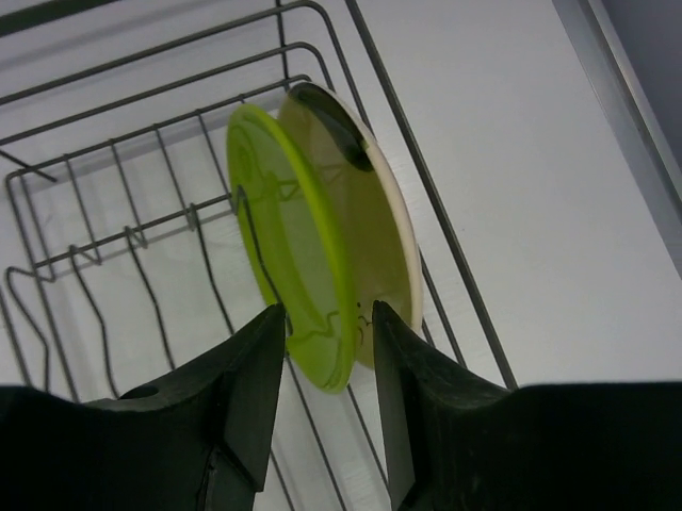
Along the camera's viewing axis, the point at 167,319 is 283 millimeters out.
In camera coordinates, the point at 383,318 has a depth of 124 millimeters.
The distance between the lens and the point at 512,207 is 304 millimeters.
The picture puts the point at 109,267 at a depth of 285 millimeters.
